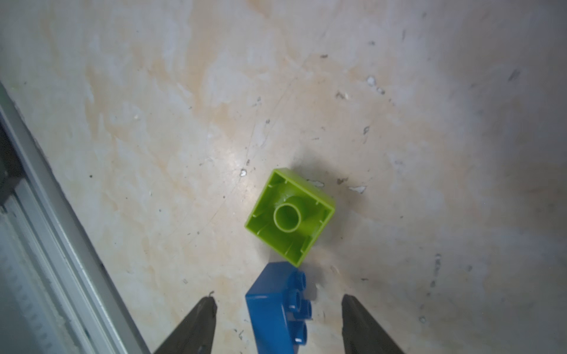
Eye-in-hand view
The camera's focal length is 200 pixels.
[INFO] the upturned lime brick near (290, 216) vs the blue brick near (277, 309) gripper proximity: the blue brick
